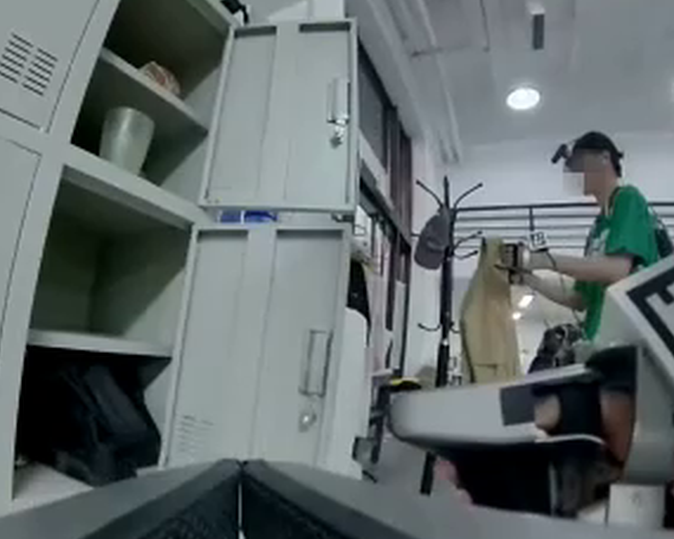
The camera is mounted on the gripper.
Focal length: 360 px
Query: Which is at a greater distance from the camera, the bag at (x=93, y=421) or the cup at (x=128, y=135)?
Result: the cup
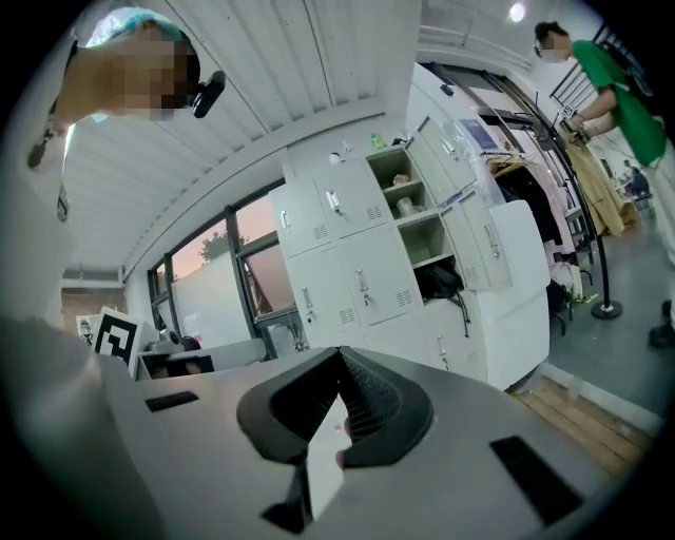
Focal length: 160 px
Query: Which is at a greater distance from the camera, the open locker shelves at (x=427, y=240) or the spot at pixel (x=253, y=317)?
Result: the spot at pixel (x=253, y=317)
